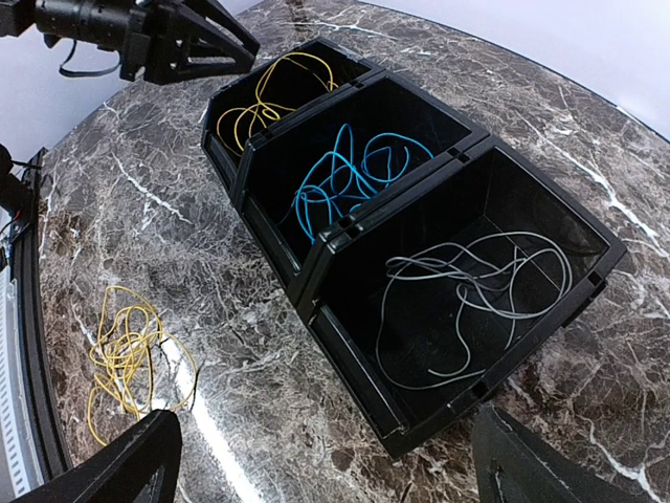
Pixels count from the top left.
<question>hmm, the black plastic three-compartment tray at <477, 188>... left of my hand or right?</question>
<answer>right</answer>
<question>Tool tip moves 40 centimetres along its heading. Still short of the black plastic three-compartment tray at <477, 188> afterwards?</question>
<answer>no</answer>
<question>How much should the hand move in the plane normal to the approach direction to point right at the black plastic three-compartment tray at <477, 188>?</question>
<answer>right by 10.9 centimetres and up by 2.6 centimetres</answer>
